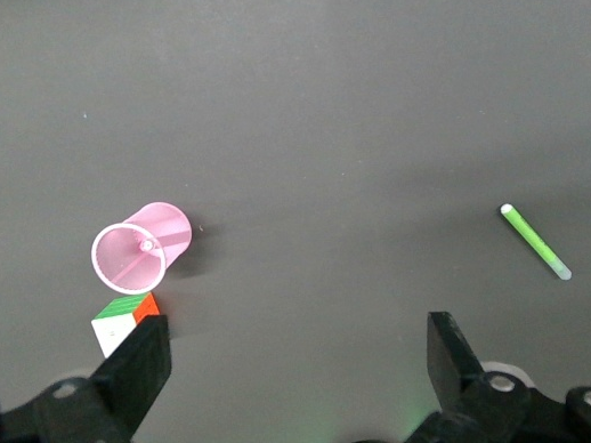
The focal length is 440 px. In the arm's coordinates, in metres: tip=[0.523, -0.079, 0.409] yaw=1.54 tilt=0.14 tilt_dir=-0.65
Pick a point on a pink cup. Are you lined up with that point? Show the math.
Pink cup: pixel (170, 226)
Where the gripper would land: (345, 157)
Error right in the picture ≈ -0.225 m
Error up in the picture ≈ -0.085 m
Picture right, in the arm's axes = (cos(yaw), sin(yaw)) = (cos(1.54), sin(1.54)) = (0.031, 1.000)
Picture up, in the arm's axes = (-sin(yaw), cos(yaw)) = (-1.000, 0.031)
Move = error right × picture right + error up × picture up = -0.225 × (0.031, 1.000) + (-0.085) × (-1.000, 0.031) = (0.078, -0.228) m
New position = tip + move = (0.523, -0.079) + (0.078, -0.228) = (0.601, -0.307) m
Length of the move = √(0.078² + (-0.228)²) = 0.241 m
Lined up (within 0.02 m)? 0.241 ≥ 0.02, so no
